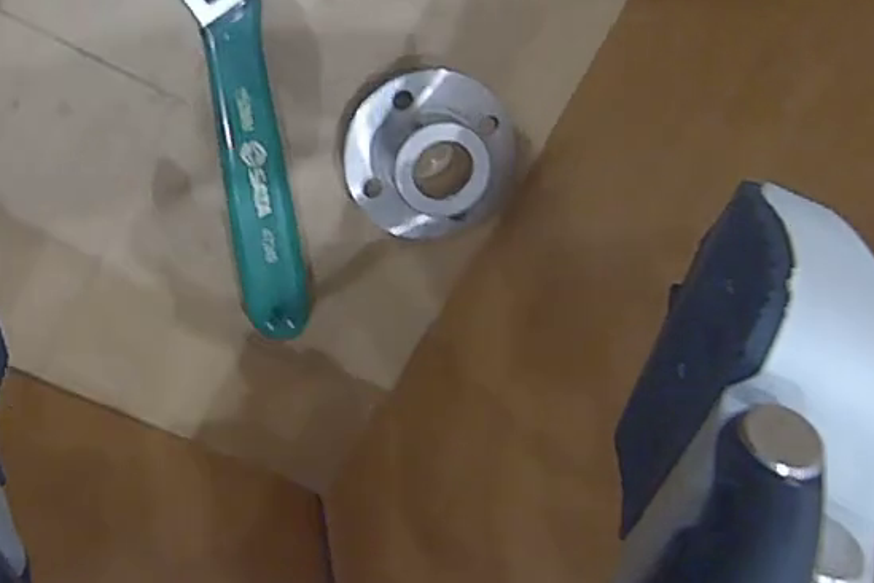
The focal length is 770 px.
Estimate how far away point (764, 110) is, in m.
0.167
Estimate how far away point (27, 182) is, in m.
0.246
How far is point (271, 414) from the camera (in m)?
0.281
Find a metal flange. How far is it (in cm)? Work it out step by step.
Pixel: (386, 168)
Endpoints: (343, 165), (517, 140)
Apparent span = sqrt((517 - 343)**2 + (165 - 140)**2) = 176 px
Actual span ~ 5.7 cm
Distance from the camera = focal length * actual span / apparent span = 770 * 5.7 / 176 = 24.9 cm
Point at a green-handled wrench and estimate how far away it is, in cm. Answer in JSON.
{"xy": [238, 134], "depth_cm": 23.8}
